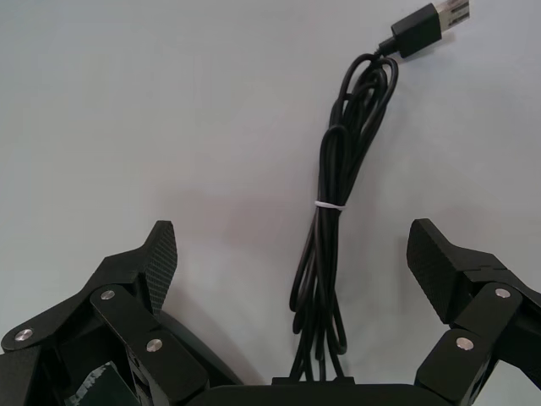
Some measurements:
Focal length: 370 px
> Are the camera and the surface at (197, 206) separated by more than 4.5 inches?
yes
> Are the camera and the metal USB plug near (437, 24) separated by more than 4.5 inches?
yes
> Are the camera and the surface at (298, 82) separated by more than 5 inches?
yes
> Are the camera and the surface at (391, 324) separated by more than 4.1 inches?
yes
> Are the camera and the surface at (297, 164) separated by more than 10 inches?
no
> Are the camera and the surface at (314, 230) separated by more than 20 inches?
no
